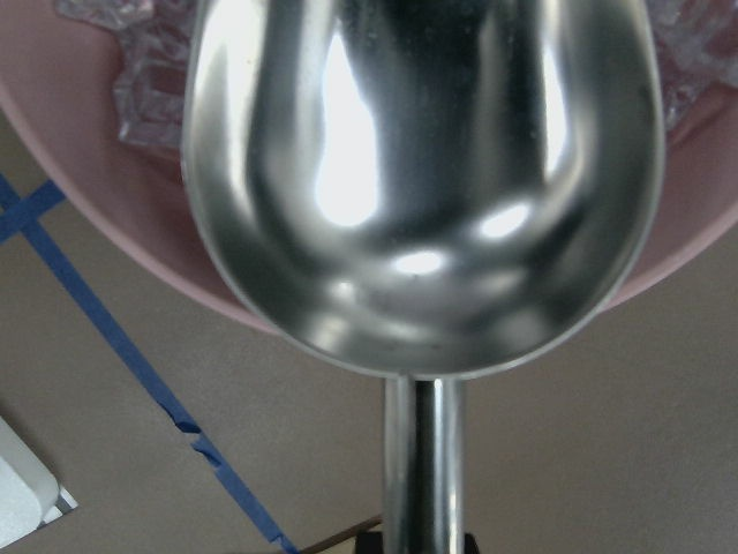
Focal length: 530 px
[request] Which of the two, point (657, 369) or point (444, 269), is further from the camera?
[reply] Point (657, 369).
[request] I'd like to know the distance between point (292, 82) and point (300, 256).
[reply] About 0.038 m.
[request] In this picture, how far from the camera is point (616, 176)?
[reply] About 0.120 m.
